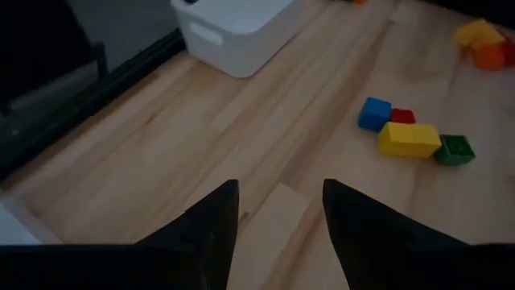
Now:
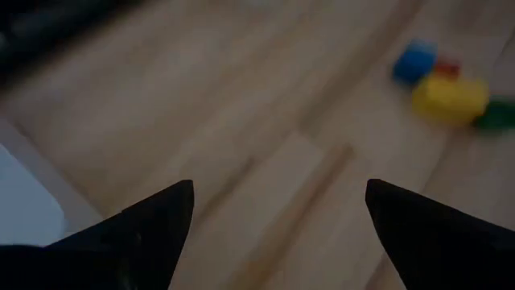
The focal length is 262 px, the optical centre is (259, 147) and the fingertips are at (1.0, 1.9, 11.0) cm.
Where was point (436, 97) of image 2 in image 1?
[398, 138]
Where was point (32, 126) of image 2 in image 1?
[44, 204]
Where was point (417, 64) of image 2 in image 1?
[377, 112]
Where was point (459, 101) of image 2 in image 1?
[417, 141]
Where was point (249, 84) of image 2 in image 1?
[236, 147]
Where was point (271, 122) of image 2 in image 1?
[258, 177]
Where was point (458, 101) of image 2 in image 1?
[416, 141]
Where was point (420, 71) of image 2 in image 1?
[381, 118]
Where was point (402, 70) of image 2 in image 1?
[366, 118]
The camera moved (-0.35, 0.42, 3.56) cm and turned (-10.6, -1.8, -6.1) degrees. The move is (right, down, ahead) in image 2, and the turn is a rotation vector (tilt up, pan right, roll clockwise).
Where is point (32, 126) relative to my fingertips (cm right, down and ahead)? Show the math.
Match in image 1: (44, 204)
Lens distortion: small
With the camera's turn undone = (44, 204) rotated by (10.6, 1.8, 6.1) degrees = (58, 132)
Disparity in x = 58 - 32 = 26 px
Pixels from centre = 58 - 259 = -201 px
Depth = (focal length * move right - pixels from centre * move ahead) / disparity = (262 * (-0.35) - (-201) * 3.56) / 26 = (-91.7 - (-715.56)) / 26 = 623.86 / 26 = 24.0 cm
Right of the camera ≈ -21.1 cm
Down from the camera ≈ -1.9 cm
From the fingertips = (right, down, depth) - fingertips = (-21.1, -1.9, 24.0) - (1.0, 1.9, 11.0) = (-22.1, -3.8, 13.0) cm
If I closed now, would that point be between the fingertips? no
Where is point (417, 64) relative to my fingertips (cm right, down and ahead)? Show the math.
Match in image 1: (377, 112)
Lens distortion: small, but the shift is too small to rely on once the turn is undone
Estimated depth ≈ 28.0 cm
Right of the camera ≈ 17.1 cm
Down from the camera ≈ -9.0 cm
From the fingertips = (right, down, depth) - fingertips = (17.1, -9.0, 28.0) - (1.0, 1.9, 11.0) = (16.1, -10.9, 17.0) cm
If I closed now, would that point be between the fingertips? no
